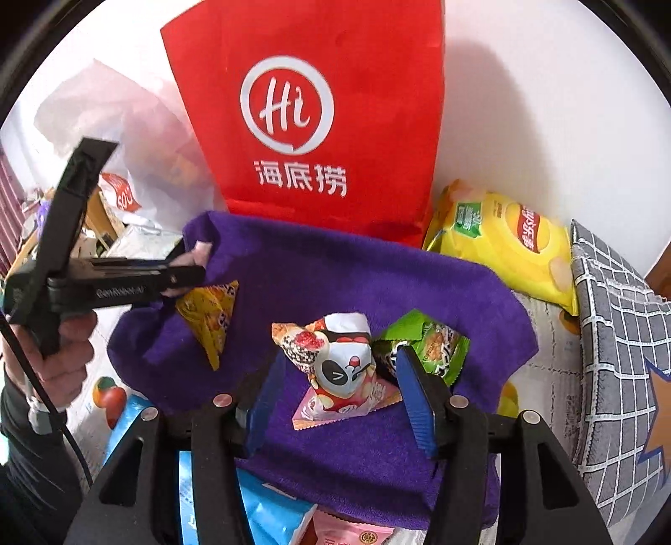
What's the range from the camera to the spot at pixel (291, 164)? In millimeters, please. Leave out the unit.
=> 198
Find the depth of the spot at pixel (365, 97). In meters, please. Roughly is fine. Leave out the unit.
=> 0.13
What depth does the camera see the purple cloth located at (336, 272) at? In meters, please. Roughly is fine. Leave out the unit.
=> 0.25
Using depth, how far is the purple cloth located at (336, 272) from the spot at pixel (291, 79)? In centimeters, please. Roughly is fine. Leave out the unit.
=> 18
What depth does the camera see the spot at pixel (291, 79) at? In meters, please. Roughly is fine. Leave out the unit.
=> 0.13
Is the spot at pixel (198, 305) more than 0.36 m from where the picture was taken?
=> No.
